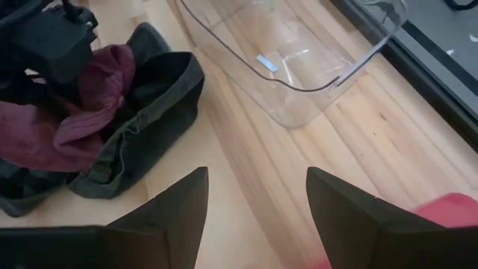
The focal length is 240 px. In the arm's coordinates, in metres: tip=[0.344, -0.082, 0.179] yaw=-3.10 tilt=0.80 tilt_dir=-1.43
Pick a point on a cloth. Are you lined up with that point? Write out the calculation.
Cloth: at (47, 145)
Spot straight below the gripper: (262, 220)
Offset right in the image ~ -0.223 m
Offset up in the image ~ 0.068 m
Image right, in the arm's axes = (cos(yaw), sin(yaw)) = (cos(-3.10), sin(-3.10)) = (-0.999, -0.042)
Image up, in the arm's axes = (-sin(yaw), cos(yaw)) = (0.042, -0.999)
Move = offset right * image right + offset up * image up = -0.223 * (-0.999, -0.042) + 0.068 * (0.042, -0.999) = (0.226, -0.059) m
Goal = tip + move = (0.344, -0.082) + (0.226, -0.059) = (0.570, -0.141) m
Distance to move = sqrt(0.226**2 + (-0.059)**2) = 0.234 m
Lined up (within 0.02 m)? 0.234 >= 0.02, so no
